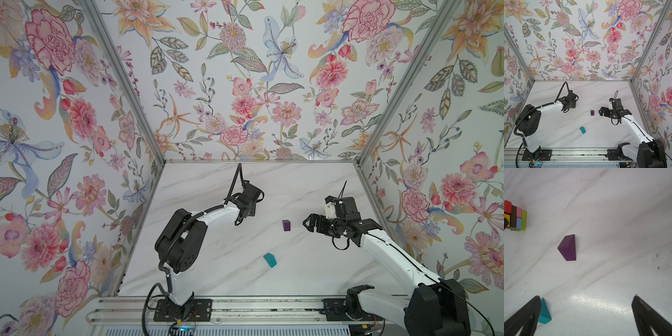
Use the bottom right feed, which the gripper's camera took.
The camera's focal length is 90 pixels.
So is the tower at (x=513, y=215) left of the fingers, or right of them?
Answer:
That's left.
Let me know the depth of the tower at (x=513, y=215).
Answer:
The depth is 27.3 cm.
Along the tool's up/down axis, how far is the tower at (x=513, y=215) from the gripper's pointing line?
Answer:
Should be 4.1 cm up.
